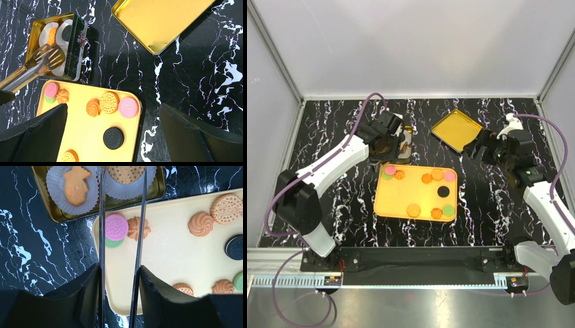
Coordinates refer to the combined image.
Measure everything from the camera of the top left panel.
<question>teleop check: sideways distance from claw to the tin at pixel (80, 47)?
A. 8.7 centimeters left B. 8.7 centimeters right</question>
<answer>A</answer>
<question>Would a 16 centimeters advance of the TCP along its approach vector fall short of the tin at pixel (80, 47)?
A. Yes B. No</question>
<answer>A</answer>
